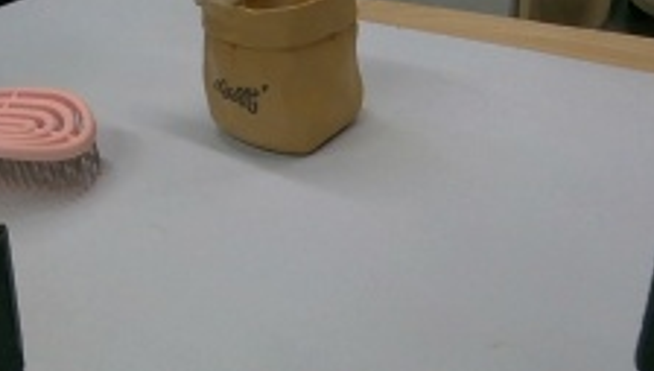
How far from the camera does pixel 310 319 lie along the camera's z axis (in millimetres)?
229

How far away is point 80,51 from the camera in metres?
0.483

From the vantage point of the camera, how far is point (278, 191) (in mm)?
299

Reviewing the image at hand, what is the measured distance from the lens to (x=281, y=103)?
12.06 inches

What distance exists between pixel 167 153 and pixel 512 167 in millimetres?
175

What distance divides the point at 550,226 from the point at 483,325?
6.3 cm

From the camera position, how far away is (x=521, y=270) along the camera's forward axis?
243 mm

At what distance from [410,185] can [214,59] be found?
11.5 cm

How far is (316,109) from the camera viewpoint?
313 mm

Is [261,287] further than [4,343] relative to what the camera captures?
Yes

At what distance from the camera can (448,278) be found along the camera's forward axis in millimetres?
241

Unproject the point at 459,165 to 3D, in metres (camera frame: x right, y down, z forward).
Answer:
(0.062, -0.009, 0.305)

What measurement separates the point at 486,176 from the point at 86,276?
0.182 m

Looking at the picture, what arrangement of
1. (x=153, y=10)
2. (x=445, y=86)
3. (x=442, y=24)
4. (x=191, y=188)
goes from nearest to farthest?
(x=191, y=188)
(x=445, y=86)
(x=442, y=24)
(x=153, y=10)

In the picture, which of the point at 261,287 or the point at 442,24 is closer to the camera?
the point at 261,287

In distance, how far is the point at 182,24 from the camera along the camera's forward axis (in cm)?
51.0

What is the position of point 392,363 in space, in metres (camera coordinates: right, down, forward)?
(0.021, 0.059, 0.210)

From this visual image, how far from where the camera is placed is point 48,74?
17.79 inches

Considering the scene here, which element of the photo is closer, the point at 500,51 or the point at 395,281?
the point at 395,281

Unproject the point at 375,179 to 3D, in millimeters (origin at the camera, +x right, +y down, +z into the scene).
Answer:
(22, -3, 300)

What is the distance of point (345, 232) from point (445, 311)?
0.059 metres

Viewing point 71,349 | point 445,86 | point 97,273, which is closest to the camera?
point 71,349

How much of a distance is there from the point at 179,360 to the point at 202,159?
0.451ft
